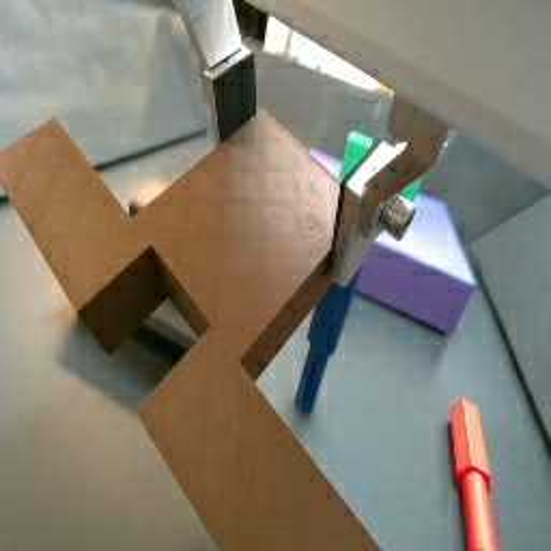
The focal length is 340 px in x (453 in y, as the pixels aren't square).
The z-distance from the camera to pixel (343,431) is 24.9 cm.
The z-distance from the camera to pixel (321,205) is 12.7 cm.
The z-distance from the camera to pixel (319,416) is 25.4 cm.
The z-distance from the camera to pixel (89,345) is 24.7 cm.
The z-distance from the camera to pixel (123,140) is 49.8 cm.
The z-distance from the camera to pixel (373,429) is 25.7 cm.
